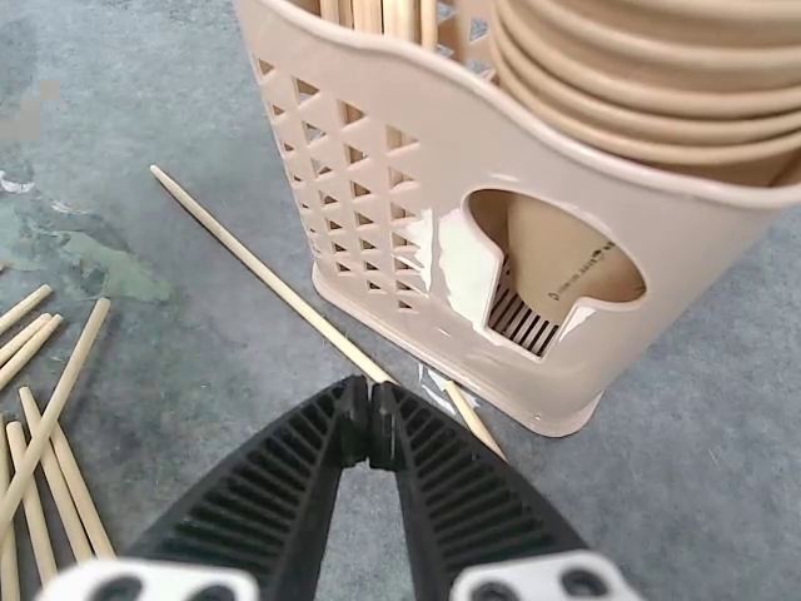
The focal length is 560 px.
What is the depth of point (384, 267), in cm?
21.0
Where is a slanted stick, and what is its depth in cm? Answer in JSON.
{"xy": [68, 513], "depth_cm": 22.2}
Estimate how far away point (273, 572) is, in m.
0.077
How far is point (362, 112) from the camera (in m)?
0.146
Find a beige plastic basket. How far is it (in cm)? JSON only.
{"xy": [404, 222], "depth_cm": 17.3}
